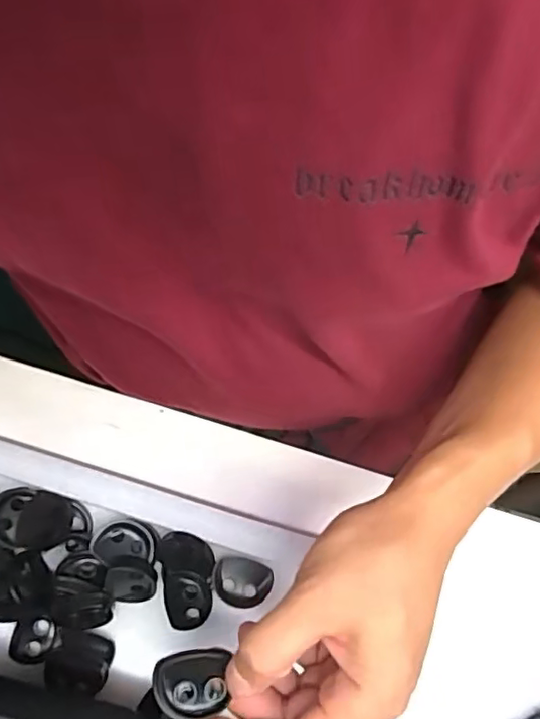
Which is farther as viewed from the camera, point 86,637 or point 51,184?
point 86,637

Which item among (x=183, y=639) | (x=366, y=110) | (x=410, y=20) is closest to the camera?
(x=410, y=20)

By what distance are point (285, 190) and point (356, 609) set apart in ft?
0.53

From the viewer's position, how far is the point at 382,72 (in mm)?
198

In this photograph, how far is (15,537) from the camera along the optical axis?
36.2 centimetres

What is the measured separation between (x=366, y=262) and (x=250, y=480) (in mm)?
196

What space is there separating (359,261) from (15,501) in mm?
256

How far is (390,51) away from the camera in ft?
0.63

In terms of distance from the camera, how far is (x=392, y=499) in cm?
25.7

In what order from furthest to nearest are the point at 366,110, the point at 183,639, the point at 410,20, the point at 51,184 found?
the point at 183,639 → the point at 51,184 → the point at 366,110 → the point at 410,20

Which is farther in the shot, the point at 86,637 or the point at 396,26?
the point at 86,637

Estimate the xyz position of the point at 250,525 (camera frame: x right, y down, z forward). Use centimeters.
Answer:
(-1.1, 10.3, 35.7)

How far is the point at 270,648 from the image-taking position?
22.8 centimetres

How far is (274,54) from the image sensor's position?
0.20 metres

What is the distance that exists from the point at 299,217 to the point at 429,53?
0.229ft

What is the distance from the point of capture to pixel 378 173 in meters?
0.22

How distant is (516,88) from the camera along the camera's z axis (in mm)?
199

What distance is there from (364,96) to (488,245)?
89 millimetres

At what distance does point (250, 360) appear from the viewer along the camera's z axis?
0.33 metres

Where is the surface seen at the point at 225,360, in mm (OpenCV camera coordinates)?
(-23, 4, 338)

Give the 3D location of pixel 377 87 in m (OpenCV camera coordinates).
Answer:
(0.034, -0.081, 0.201)

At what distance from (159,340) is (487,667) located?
29.0 centimetres
